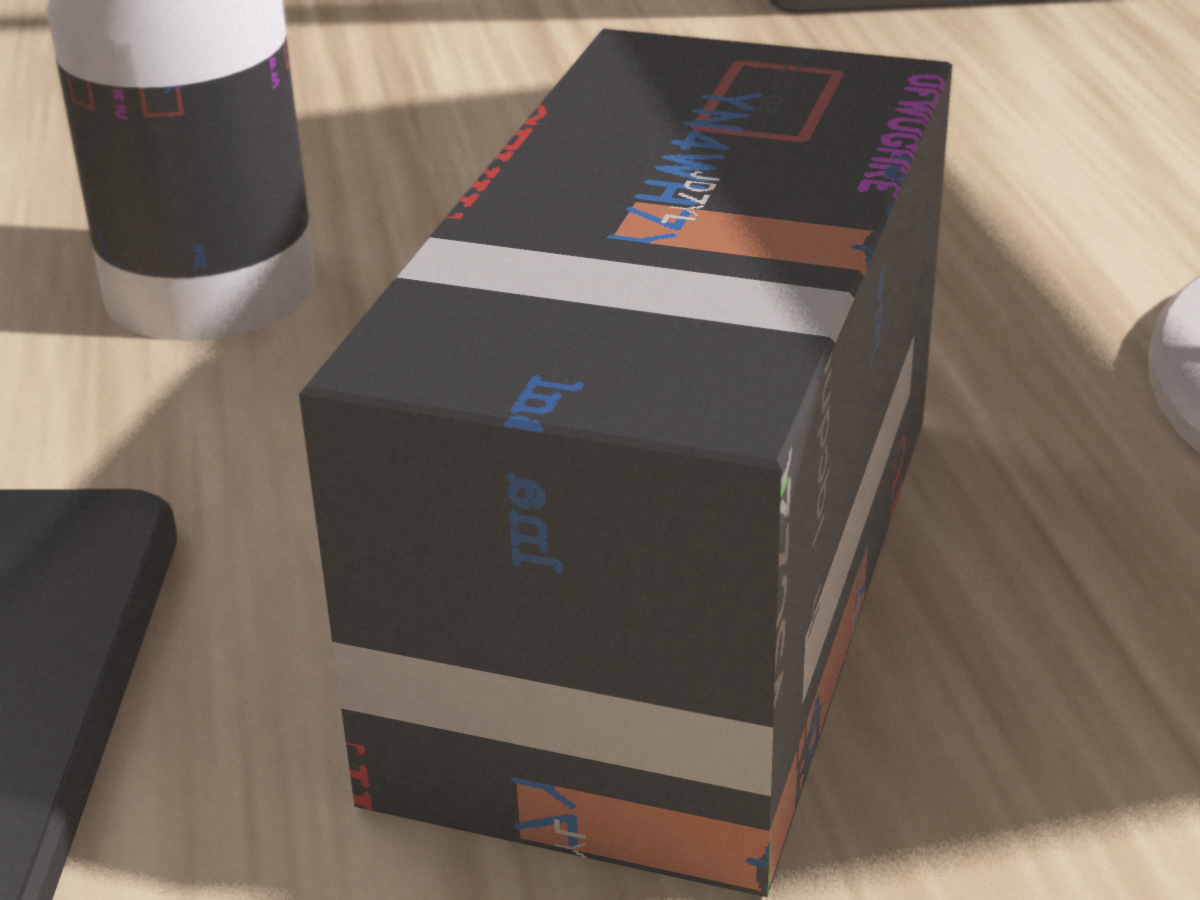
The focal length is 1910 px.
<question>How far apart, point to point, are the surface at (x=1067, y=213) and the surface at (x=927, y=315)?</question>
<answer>It comes to 10.8 cm.</answer>
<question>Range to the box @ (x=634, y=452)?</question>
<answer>23.3 cm from the camera.</answer>
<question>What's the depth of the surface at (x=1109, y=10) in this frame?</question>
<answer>Roughly 54.2 cm.</answer>
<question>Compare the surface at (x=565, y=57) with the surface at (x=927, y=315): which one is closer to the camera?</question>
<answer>The surface at (x=927, y=315) is the nearer one.</answer>
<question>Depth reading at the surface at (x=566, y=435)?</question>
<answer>I'd say 23.5 cm.</answer>
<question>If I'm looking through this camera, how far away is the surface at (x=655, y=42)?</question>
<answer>Roughly 33.7 cm from the viewpoint.</answer>
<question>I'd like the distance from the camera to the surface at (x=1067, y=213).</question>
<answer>About 44.0 cm from the camera.</answer>
